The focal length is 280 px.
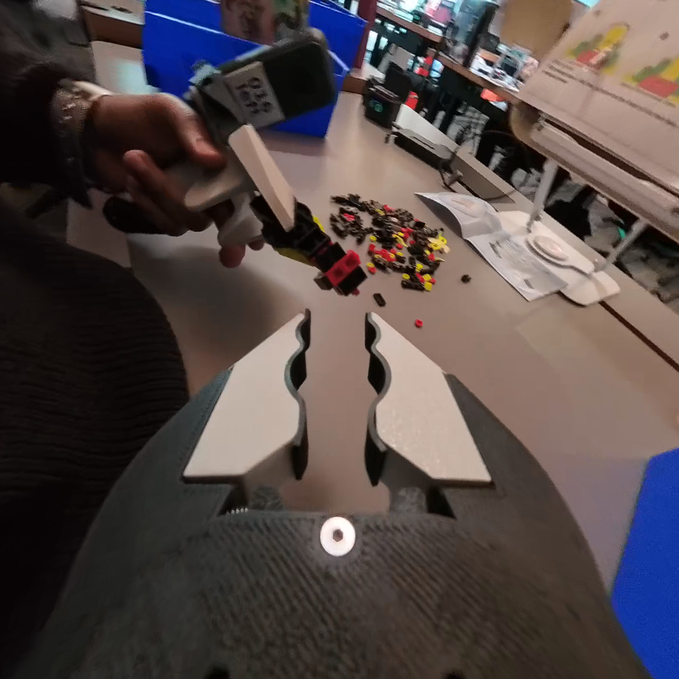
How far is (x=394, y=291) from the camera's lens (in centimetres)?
32.4

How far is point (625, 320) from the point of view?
1.401ft

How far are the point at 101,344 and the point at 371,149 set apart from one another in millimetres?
594

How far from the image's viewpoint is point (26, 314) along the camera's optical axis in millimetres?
144

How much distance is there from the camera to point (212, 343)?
22.5cm

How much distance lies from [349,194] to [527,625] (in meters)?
0.449

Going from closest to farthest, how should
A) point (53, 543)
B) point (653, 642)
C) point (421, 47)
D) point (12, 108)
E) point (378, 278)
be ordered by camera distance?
point (53, 543) → point (653, 642) → point (12, 108) → point (378, 278) → point (421, 47)

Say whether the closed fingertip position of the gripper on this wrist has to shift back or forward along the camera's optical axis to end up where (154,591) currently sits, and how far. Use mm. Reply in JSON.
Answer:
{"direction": "back", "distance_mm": 109}

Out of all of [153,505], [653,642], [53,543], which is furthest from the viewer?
[653,642]

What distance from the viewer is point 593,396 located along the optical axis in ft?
1.010

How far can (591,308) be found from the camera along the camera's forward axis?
42.2 cm

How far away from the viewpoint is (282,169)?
42.2 cm

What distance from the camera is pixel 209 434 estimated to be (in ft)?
0.237

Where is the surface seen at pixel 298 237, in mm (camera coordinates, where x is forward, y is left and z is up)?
(157, 23, 56)

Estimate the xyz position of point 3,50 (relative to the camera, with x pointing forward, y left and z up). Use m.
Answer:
(0.176, 0.207, 0.178)

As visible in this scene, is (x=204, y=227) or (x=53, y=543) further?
(x=204, y=227)

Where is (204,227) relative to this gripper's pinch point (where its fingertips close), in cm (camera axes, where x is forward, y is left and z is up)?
(7.3, 10.6, 7.4)

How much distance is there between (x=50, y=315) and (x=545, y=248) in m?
0.607

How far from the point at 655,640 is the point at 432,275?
325 mm

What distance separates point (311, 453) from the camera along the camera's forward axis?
19.5 cm

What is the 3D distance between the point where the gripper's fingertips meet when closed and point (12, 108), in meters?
0.250

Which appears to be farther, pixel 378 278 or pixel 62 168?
pixel 378 278

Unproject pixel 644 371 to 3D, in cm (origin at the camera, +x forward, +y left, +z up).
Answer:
(36.0, -38.6, -4.0)

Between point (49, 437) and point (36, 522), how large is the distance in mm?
32

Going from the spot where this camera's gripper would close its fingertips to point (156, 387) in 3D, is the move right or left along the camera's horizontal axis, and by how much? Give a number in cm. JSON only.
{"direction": "left", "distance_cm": 10.9}

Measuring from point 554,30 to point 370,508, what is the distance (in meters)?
2.272

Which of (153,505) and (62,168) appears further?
(62,168)
